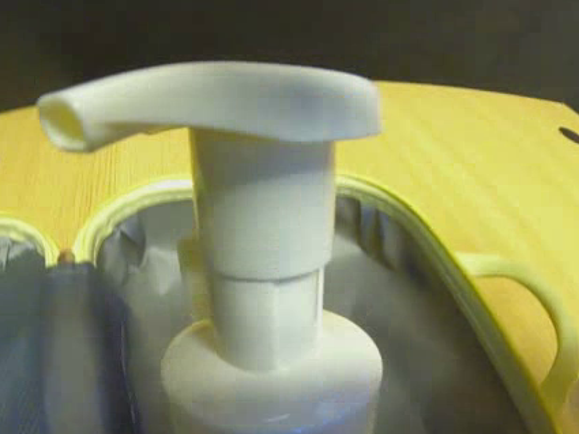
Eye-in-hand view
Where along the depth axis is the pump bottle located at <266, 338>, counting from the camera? 8.0 centimeters.
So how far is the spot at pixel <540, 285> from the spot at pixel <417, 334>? Approximately 16.9 centimeters.
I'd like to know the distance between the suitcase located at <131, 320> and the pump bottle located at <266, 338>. Best guess: 17.5 centimeters.
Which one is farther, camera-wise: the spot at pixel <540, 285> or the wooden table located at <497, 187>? Farther: the wooden table located at <497, 187>
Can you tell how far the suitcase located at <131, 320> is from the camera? 22.8 centimeters.
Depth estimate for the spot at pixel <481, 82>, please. The camera is 65.0 centimeters from the spot at pixel <481, 82>.
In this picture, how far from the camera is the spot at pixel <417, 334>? It's roughly 26.2 centimeters from the lens.
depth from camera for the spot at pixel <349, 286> Somewhere near 30.3 centimeters.
